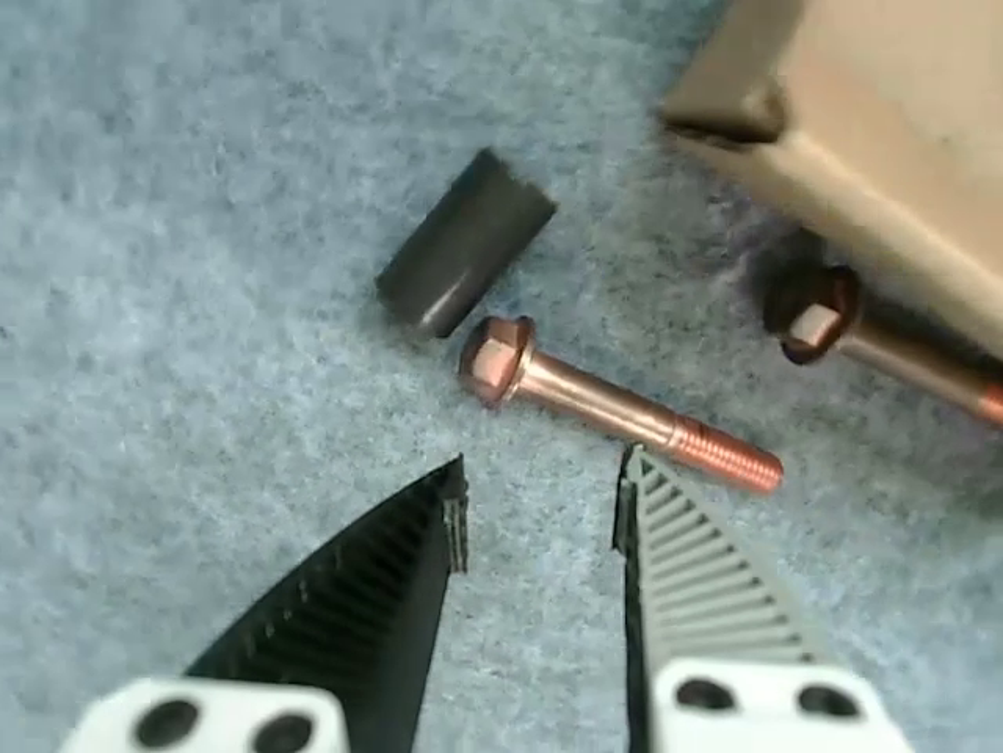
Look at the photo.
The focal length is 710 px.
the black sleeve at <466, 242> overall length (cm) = 3.4
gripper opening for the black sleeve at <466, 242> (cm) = 1.6
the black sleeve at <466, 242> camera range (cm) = 12.7
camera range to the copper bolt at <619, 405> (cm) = 14.7
